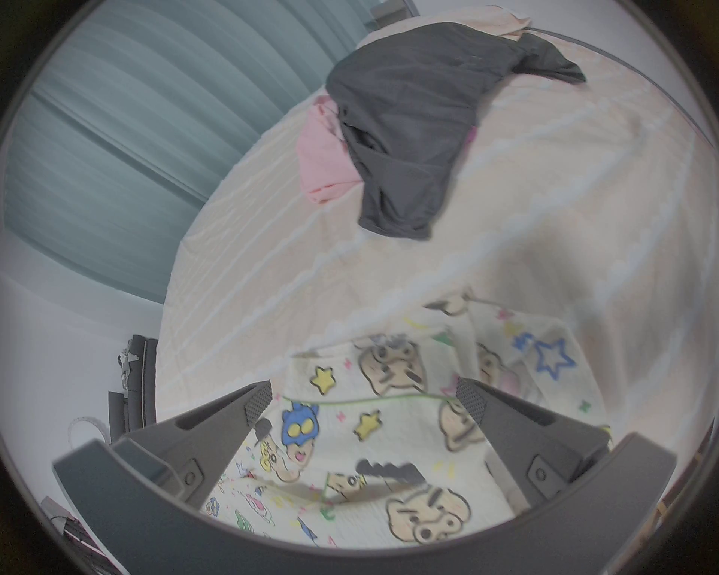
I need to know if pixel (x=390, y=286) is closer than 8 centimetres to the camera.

no

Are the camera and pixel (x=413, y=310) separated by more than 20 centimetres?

no

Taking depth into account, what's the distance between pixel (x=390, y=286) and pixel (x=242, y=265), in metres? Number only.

0.280

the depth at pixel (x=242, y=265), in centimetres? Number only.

31.2

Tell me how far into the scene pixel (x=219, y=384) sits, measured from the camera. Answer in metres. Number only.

0.244

